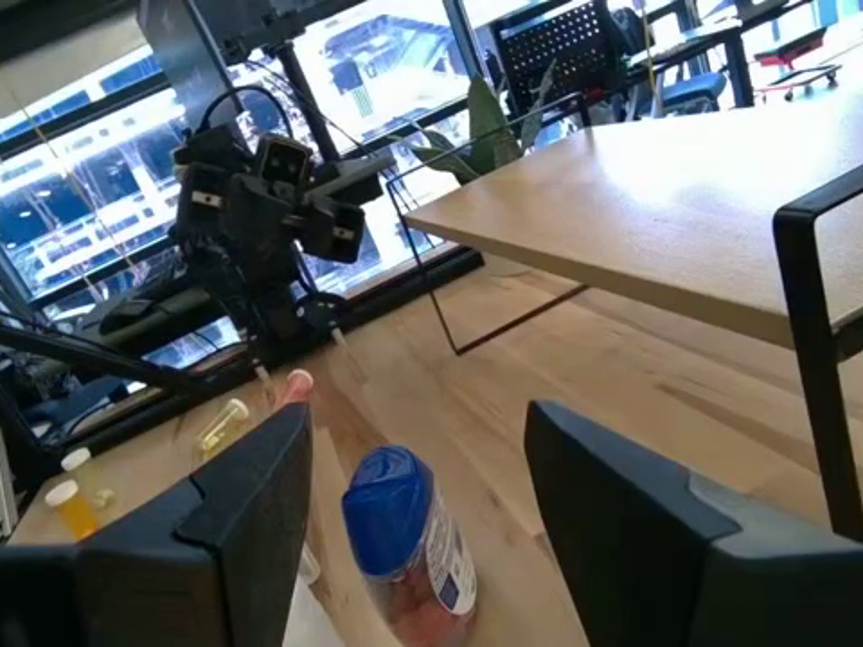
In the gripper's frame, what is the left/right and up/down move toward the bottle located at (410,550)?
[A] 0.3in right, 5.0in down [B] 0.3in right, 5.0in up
A
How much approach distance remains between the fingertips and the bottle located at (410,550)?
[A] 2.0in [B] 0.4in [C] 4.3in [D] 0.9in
C
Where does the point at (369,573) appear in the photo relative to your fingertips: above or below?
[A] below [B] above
A
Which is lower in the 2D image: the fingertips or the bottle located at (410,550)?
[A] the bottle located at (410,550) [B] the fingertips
A
